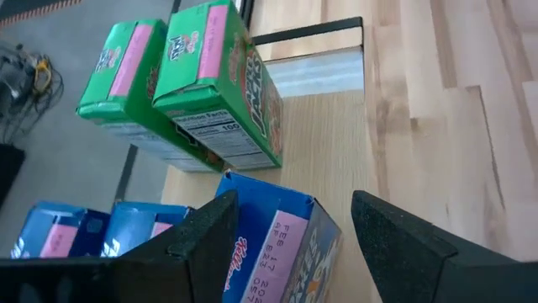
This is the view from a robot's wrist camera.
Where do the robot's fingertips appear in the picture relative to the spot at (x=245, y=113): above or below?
below

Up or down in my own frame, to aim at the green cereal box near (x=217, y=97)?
up

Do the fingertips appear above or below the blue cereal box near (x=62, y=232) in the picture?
above

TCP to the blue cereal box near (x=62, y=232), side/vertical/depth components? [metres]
left: 0.111 m, down: 0.025 m, forward: 0.013 m

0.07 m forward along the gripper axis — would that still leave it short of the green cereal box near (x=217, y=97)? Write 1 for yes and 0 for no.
0

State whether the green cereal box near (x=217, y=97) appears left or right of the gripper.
left

